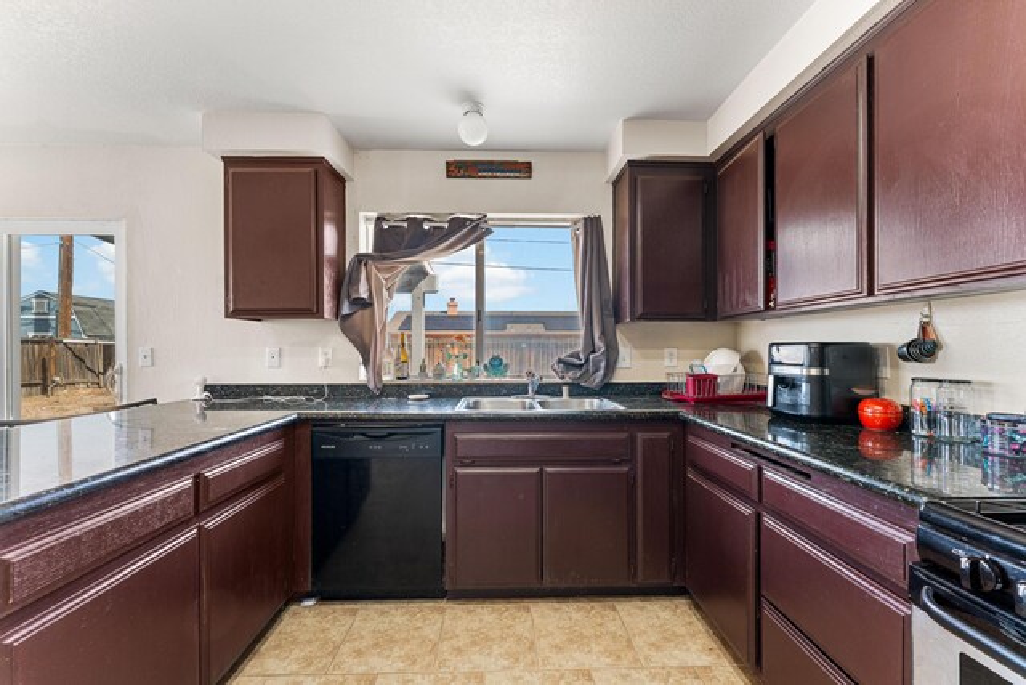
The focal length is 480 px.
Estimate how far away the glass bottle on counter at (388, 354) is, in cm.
288.7
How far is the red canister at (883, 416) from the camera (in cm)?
166.2
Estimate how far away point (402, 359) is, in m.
2.927
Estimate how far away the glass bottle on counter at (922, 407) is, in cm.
154.9
